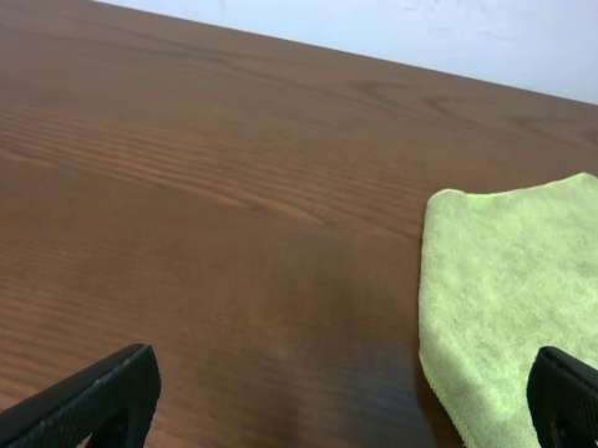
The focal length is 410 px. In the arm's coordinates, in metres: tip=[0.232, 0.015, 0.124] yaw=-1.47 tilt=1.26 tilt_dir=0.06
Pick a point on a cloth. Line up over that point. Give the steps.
Cloth: pixel (555, 269)
Going straight down, the gripper lands: below the image
Offset right in the image ≈ 0.195 m
Offset up in the image ≈ 0.165 m
Image right, in the arm's axes = (cos(yaw), sin(yaw)) = (cos(-1.47), sin(-1.47)) = (0.101, -0.995)
Image up, in the arm's axes = (-sin(yaw), cos(yaw)) = (0.995, 0.101)
Move = offset right × image right + offset up × image up = 0.195 × (0.101, -0.995) + 0.165 × (0.995, 0.101) = (0.184, -0.177) m
Goal = tip + move = (0.232, 0.015) + (0.184, -0.177) = (0.416, -0.162) m
Distance to move = √(0.184² + (-0.177)²) = 0.255 m
Lined up already (within 0.02 m)? 0.255 ≥ 0.02, so no
